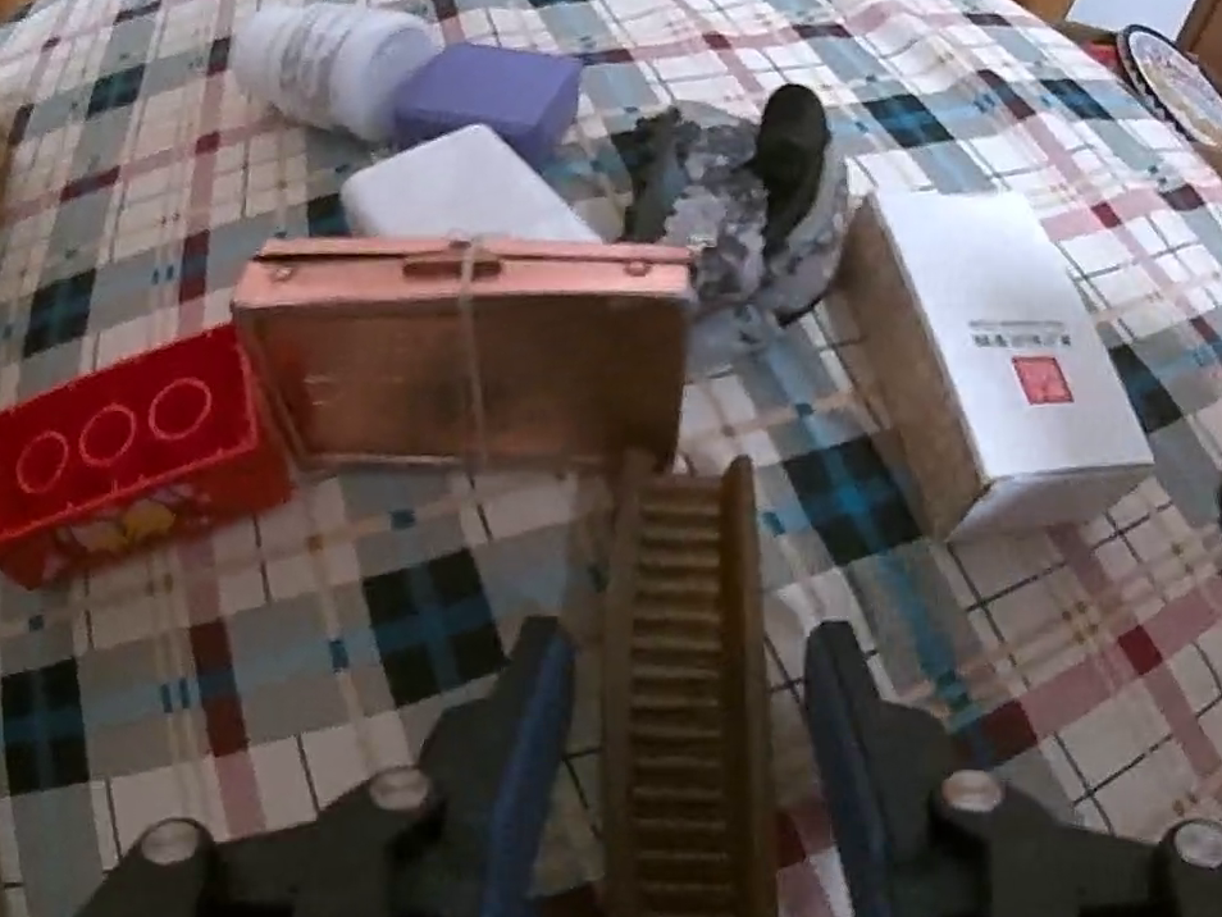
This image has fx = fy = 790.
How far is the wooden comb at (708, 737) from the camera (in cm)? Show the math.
Physical span ≈ 2.4 cm
Edge pixels: (601, 741), (771, 735)
Span in pixels = √((771 − 601)² + (741 − 735)²) = 170 px
Depth = focal length × physical span ÷ span in pixels = 790 × 2.4 ÷ 170 = 11.2 cm
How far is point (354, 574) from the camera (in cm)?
13.0
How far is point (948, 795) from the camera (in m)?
0.07
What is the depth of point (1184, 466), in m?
0.16
